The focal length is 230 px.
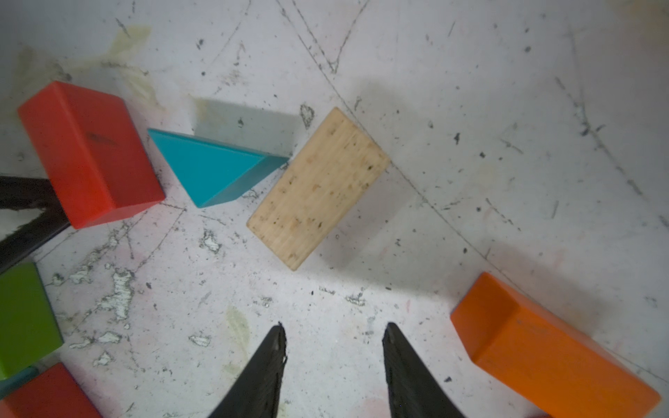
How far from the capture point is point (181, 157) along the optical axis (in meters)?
0.10

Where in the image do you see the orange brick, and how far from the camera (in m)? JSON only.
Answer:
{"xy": [550, 351], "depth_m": 0.090}

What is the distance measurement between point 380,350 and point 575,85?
0.15m

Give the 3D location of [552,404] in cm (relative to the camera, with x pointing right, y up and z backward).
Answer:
(8.8, -7.4, -9.3)

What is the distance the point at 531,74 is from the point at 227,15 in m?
0.14

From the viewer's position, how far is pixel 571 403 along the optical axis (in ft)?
0.30

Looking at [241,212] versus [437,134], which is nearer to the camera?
[437,134]

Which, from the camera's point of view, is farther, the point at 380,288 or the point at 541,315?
the point at 380,288

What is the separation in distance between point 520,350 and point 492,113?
0.305ft

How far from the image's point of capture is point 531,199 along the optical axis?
0.11 metres

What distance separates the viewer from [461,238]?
0.12 metres

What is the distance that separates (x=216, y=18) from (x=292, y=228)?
108 millimetres

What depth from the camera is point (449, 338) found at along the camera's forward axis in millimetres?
125

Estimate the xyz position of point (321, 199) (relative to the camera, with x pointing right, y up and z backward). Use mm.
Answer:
(-4, 2, -95)

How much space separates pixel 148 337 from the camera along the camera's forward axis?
0.16 m

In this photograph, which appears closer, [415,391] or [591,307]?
[415,391]

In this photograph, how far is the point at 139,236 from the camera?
147 millimetres

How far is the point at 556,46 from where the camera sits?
99 mm
